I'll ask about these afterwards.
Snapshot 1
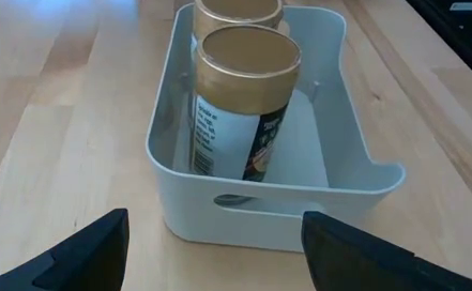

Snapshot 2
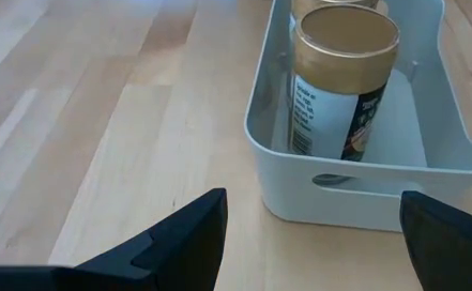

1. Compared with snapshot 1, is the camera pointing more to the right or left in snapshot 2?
left
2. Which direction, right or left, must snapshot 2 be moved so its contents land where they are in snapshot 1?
left
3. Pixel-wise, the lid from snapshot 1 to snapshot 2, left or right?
right
